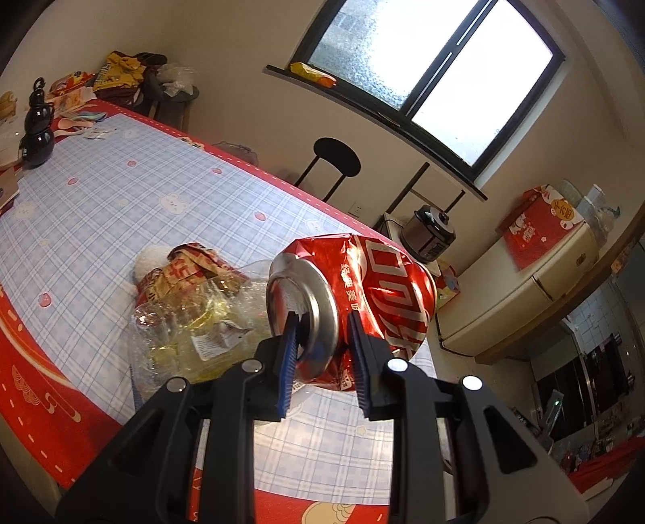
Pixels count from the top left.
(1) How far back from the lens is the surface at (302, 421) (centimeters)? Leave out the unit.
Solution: 28.9
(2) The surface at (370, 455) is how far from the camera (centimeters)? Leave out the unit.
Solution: 28.3
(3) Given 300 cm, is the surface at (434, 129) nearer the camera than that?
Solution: yes
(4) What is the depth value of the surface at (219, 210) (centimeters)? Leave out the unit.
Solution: 47.7
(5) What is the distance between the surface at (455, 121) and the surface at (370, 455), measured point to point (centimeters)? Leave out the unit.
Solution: 170.2
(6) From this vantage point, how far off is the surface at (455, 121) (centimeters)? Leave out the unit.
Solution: 124.5
